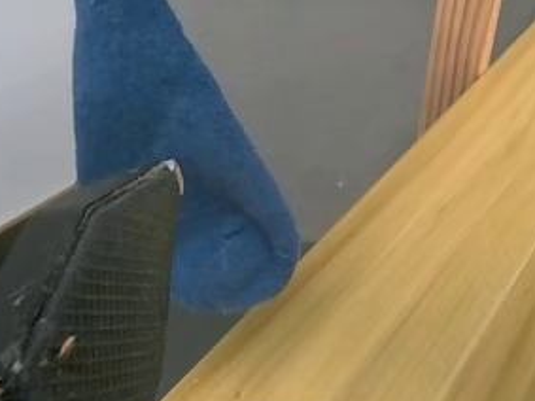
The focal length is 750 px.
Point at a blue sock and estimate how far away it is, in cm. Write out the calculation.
Location: (152, 104)
Opposite edges: (78, 147), (215, 82)
Apparent size = √((215 − 78)² + (147 − 82)²) = 152 px
True size ≈ 4.8 cm
Depth = focal length × true size ÷ apparent size = 750 × 4.8 ÷ 152 = 23.7 cm
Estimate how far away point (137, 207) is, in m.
0.09
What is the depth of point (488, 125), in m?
0.46
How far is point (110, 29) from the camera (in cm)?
21.7
